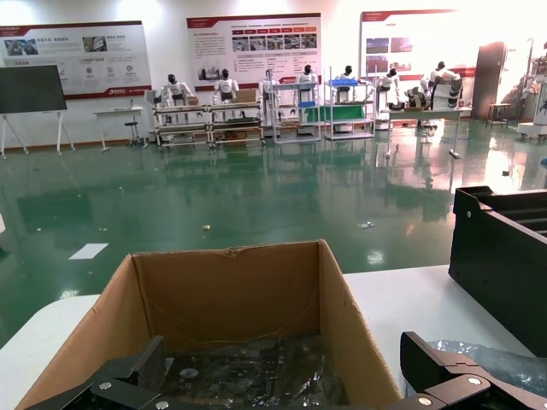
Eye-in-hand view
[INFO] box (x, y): (230, 290)
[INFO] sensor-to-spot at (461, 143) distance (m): 5.2
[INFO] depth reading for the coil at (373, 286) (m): not in this picture
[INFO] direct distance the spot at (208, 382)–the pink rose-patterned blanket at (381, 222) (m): not found
